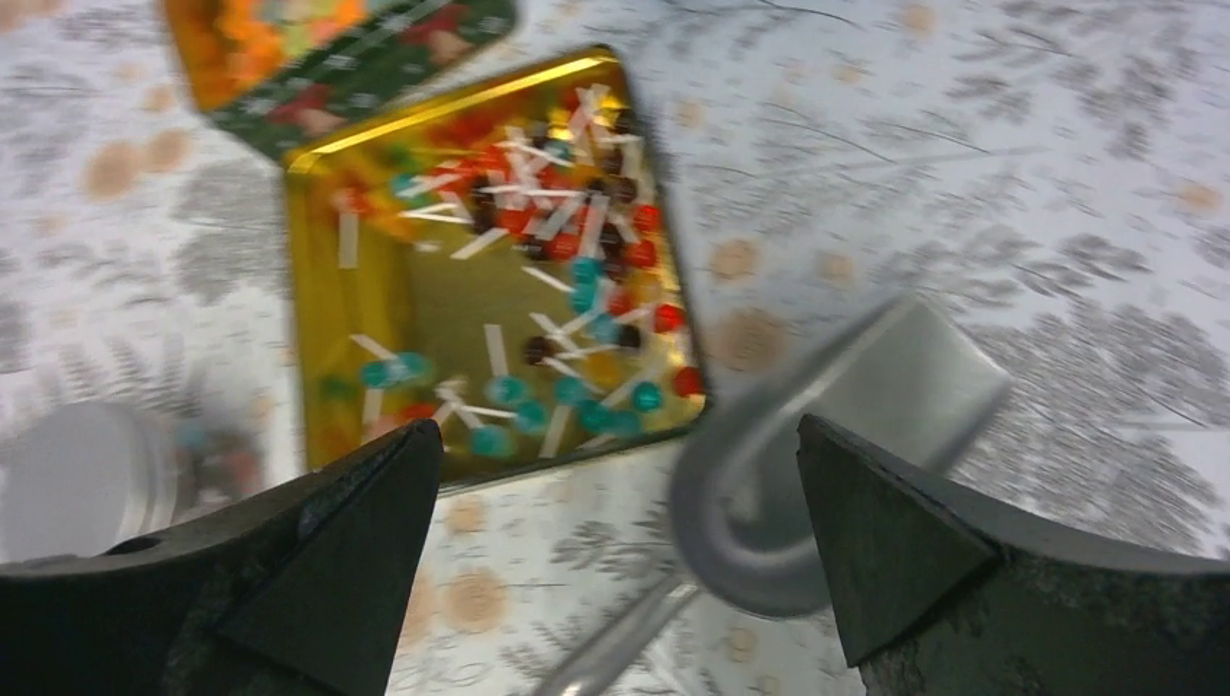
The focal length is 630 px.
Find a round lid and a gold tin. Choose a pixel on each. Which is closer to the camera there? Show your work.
Round lid: at (74, 496), depth ≈ 26.1 cm
Gold tin: at (399, 308), depth ≈ 31.8 cm
Compare the depths: 26.1 < 31.8
Closer: round lid
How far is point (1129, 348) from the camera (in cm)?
25.0
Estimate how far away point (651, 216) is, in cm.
29.0
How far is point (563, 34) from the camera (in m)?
0.337
